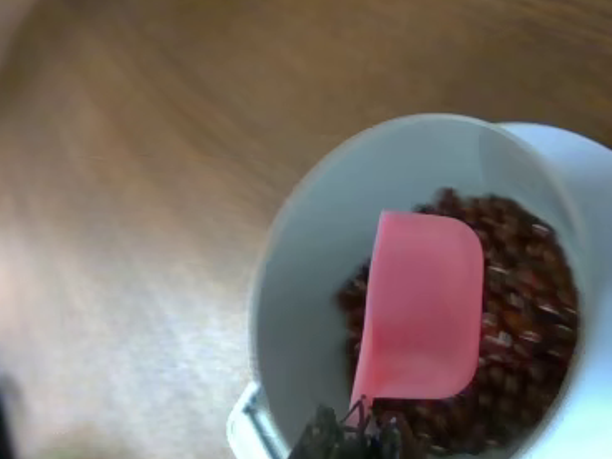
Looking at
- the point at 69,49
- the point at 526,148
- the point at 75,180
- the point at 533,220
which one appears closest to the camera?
the point at 526,148

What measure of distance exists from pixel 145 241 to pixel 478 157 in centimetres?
31.5

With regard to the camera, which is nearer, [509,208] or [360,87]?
[509,208]

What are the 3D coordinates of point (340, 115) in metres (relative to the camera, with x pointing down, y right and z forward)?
(-0.069, 0.022, 0.329)

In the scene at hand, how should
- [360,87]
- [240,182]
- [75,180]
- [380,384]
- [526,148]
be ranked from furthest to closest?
[75,180] → [240,182] → [360,87] → [526,148] → [380,384]

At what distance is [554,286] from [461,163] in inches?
2.10

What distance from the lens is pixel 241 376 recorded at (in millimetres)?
321

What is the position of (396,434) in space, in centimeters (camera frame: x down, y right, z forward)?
(3.1, 1.4, 7.9)

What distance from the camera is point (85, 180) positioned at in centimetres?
53.6

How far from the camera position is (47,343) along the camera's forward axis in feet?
1.622

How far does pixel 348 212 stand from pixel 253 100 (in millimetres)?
209

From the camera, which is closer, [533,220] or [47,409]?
[533,220]

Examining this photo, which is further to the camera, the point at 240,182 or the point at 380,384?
the point at 240,182

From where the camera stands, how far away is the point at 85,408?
0.423 meters

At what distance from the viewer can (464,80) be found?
274mm

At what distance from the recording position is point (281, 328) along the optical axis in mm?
204

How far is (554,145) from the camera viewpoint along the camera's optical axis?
0.189 m

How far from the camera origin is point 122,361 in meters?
0.407

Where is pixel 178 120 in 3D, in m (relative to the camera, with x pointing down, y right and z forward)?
(-0.088, -0.102, 0.455)

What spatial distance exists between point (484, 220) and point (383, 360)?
10.7cm

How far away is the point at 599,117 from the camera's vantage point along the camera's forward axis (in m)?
0.221

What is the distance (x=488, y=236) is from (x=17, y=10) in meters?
0.832

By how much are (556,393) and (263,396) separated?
96mm
